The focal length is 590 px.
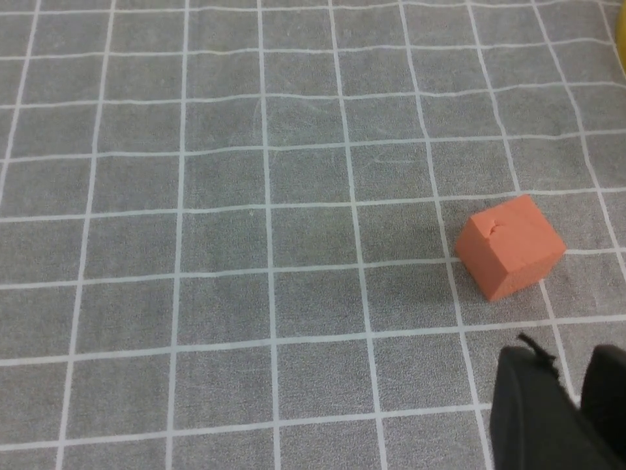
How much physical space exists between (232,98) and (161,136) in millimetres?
51

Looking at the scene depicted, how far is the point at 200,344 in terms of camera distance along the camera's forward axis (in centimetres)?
29.1

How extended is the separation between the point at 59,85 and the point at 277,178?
5.87 inches

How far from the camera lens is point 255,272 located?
1.020ft

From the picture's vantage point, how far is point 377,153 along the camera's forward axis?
352mm

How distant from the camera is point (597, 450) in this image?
83 mm

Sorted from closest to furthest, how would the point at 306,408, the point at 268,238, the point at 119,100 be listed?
the point at 306,408 → the point at 268,238 → the point at 119,100

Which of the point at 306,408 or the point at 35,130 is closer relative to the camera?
the point at 306,408

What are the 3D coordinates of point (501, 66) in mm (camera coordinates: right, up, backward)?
(125, 112, -391)

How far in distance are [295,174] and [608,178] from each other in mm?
188

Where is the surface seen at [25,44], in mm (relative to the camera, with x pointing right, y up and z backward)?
(-182, 121, -384)

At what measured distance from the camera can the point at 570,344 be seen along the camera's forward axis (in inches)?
11.69

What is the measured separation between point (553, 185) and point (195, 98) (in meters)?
0.223

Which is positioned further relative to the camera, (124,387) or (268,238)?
(268,238)

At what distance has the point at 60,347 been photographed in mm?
288

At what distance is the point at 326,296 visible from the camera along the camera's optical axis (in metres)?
0.306

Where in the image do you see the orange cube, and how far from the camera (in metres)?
(509, 245), 0.282 metres

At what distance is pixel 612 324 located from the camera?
303 millimetres
